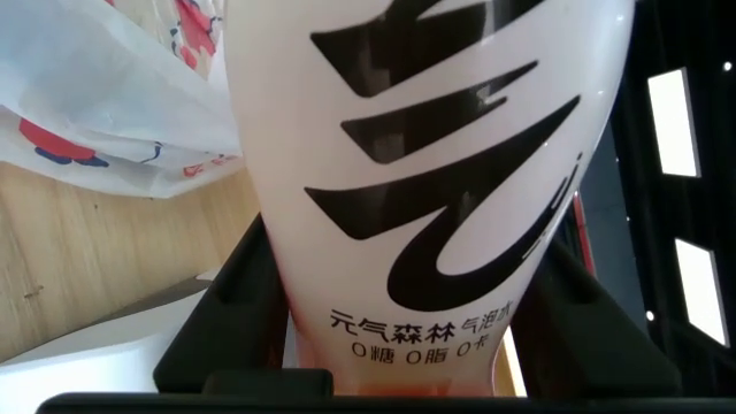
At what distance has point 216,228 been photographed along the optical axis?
223 millimetres

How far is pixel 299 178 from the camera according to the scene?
0.062 m

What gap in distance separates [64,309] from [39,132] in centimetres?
6.0

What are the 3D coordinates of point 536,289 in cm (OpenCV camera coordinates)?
(3.9, 1.8, 8.6)

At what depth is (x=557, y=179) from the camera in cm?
6.3

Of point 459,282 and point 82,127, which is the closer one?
point 459,282

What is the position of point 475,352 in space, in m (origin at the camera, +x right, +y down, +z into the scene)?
(0.025, 0.032, 0.085)

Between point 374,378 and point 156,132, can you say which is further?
point 156,132

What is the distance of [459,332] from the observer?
0.078 m

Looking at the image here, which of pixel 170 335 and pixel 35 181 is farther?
pixel 35 181

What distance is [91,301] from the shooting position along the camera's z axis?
140 mm

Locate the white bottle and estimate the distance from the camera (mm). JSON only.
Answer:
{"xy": [431, 183], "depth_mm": 58}

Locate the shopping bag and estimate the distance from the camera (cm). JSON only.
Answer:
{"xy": [104, 93], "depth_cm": 12.9}

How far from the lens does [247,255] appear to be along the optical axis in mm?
94

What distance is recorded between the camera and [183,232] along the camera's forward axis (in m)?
0.195

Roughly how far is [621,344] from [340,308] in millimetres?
54

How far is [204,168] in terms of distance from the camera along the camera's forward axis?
0.600 feet

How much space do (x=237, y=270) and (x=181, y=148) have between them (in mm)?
98

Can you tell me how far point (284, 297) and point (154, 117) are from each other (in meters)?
0.102
